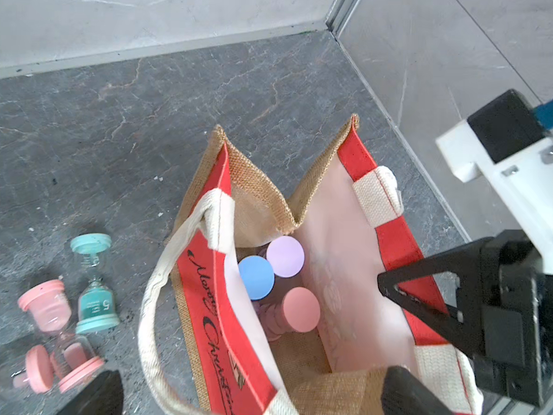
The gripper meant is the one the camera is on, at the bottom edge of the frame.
How far does the camera sit from the pink-capped hourglass @ (301, 309), in centimetres? Answer in a sentence. The camera is 33.3 centimetres from the pink-capped hourglass @ (301, 309).
Quick check: fingertips to the blue-capped hourglass @ (255, 276), along the approach axis, how far, in centimetres? Tell me briefly. Roughly 19.5 centimetres ahead of the tips.
Left/right offset of the bag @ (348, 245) with respect to the end effector, in centimetres? Tell me briefly. Around 8.7 centimetres to the right.
Is the lilac-capped hourglass @ (285, 256) within a radius of 40 centimetres around the gripper fingertips? yes
Estimate how much forward motion is left before the fingertips draw level with the bag. (Unit: centimetres) Tell me briefly. Roughly 18.0 centimetres.
Relative to the gripper, is the pink-capped hourglass @ (301, 309) on the left? no
